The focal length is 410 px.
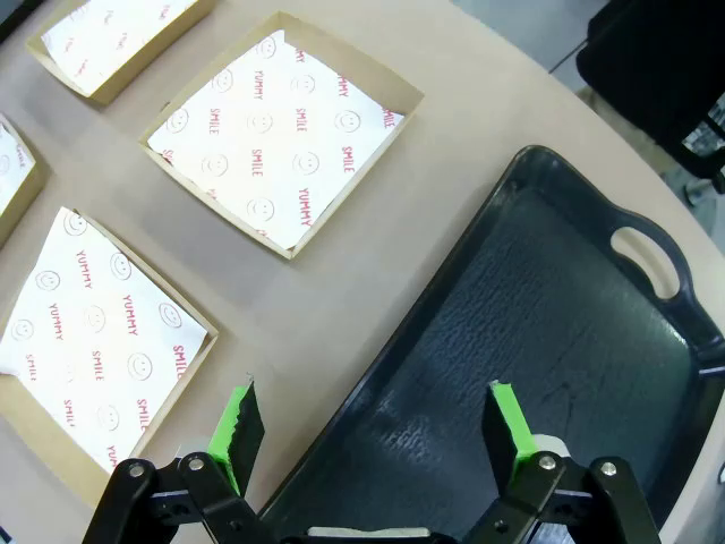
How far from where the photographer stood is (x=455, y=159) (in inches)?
11.11

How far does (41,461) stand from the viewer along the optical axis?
20.8 centimetres

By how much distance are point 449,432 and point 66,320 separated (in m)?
0.26

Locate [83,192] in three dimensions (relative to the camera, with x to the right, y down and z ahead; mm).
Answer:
(-203, -64, 244)

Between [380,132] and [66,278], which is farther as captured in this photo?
[380,132]

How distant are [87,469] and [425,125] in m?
0.34

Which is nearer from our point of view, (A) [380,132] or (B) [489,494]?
(B) [489,494]

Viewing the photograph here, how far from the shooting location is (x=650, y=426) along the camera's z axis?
0.27m

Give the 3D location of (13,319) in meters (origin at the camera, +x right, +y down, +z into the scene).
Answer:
(-0.234, 0.025, 0.201)

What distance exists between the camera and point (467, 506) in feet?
0.78

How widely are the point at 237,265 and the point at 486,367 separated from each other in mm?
172

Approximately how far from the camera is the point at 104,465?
0.707 feet

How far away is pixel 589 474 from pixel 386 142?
0.24 meters

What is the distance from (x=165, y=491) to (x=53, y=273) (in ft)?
0.68

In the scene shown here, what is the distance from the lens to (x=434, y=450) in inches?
9.49

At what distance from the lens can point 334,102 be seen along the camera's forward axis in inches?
10.92

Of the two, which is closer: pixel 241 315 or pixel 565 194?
pixel 241 315

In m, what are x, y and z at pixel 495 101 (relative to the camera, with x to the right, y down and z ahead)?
(0.105, -0.144, 0.297)

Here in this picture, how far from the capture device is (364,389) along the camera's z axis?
0.739 feet

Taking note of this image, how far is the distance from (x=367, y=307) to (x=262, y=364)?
2.92 inches

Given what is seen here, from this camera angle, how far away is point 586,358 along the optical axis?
266 millimetres
